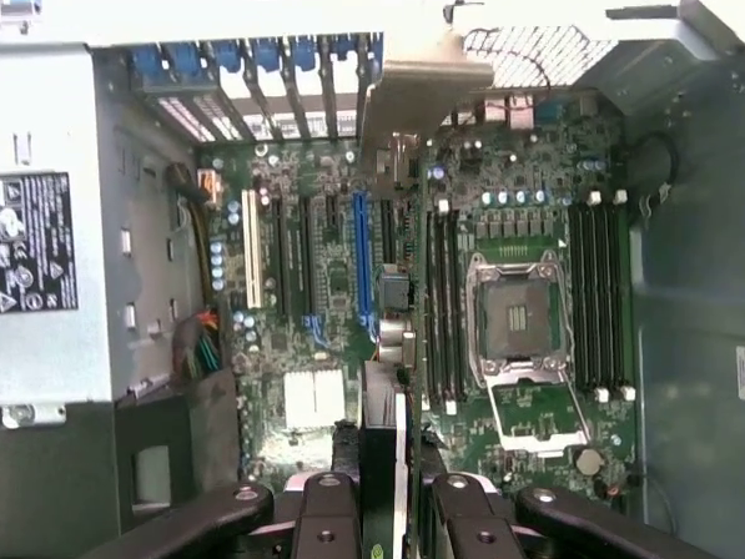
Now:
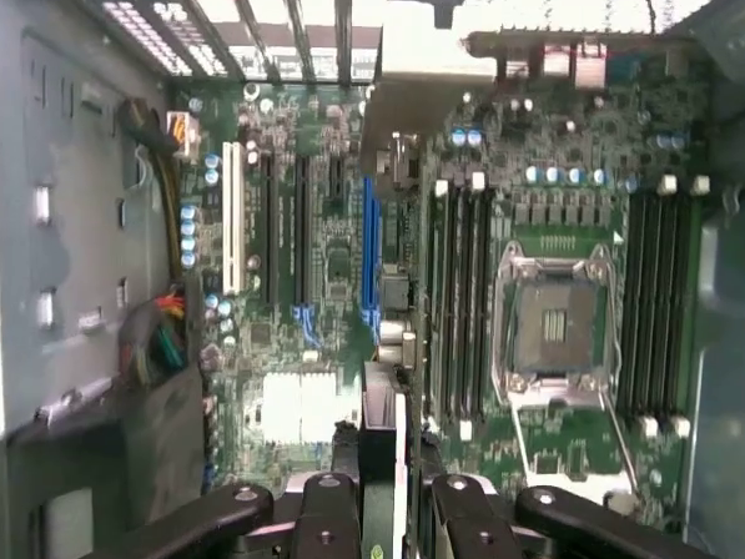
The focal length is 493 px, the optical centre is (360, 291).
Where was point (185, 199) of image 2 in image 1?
[213, 237]
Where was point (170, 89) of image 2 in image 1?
[197, 153]
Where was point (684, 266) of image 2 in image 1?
[618, 262]
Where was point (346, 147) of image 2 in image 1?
[338, 188]
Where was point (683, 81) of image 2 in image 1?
[598, 117]
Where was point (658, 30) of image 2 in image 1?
[568, 83]
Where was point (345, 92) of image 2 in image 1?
[334, 146]
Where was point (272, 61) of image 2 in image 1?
[276, 125]
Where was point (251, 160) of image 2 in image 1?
[264, 203]
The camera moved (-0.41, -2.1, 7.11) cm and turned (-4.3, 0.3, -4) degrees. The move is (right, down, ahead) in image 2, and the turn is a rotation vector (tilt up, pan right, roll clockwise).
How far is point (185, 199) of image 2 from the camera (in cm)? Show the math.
Match in image 1: (213, 237)
Lens distortion: small
Corrected for the turn = (213, 237) rotated by (4.3, -0.3, 4) degrees = (214, 189)
Disparity in x = 214 - 185 = 29 px
Pixels from centre = 214 - 360 = -146 px
Depth = (focal length * move right - pixels from centre * move ahead) / disparity = (493 * (-0.41) - (-146) * 7.11) / 29 = (-202.13 - (-1038.06)) / 29 = 835.93 / 29 = 28.8 cm
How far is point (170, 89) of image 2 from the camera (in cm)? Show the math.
Match in image 1: (197, 153)
Lens distortion: small
Corrected for the turn = (197, 153) rotated by (4.3, -0.3, 4) degrees = (202, 100)
Disparity in x = 202 - 170 = 32 px
Pixels from centre = 202 - 360 = -158 px
Depth = (focal length * move right - pixels from centre * move ahead) / disparity = (493 * (-0.41) - (-158) * 7.11) / 32 = (-202.13 - (-1123.38)) / 32 = 921.25 / 32 = 28.8 cm
